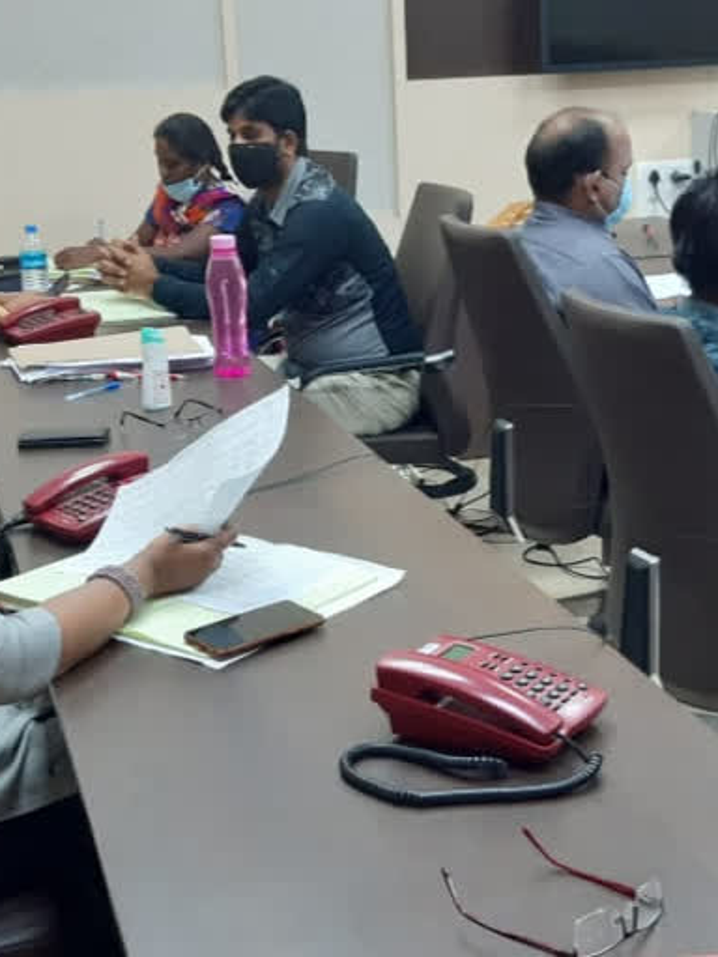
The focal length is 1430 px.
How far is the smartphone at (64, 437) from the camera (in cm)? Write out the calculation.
Edges: (17, 441), (110, 437)
Physical span across the view ≈ 15.7 cm
Apparent span = √((110 − 17)² + (441 − 437)²) = 93 px
Distance = focal length × physical span / apparent span = 1430 × 15.7 / 93 = 241.4 cm
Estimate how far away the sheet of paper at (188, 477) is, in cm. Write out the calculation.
Edges: (84, 556), (288, 419)
Physical span across the view ≈ 30.9 cm
Apparent span = √((288 − 84)² + (556 − 419)²) = 246 px
Distance = focal length × physical span / apparent span = 1430 × 30.9 / 246 = 179.6 cm
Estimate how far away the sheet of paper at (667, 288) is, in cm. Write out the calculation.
Edges: (648, 287), (688, 287)
Physical span across the view ≈ 9.9 cm
Apparent span = 688 − 648 = 40 px
Distance = focal length × physical span / apparent span = 1430 × 9.9 / 40 = 353.9 cm
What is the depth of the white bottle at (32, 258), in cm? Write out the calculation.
Edges: (31, 224), (36, 293)
Physical span across the view ≈ 19.4 cm
Apparent span = √((36 − 31)² + (293 − 224)²) = 69 px
Distance = focal length × physical span / apparent span = 1430 × 19.4 / 69 = 402.1 cm
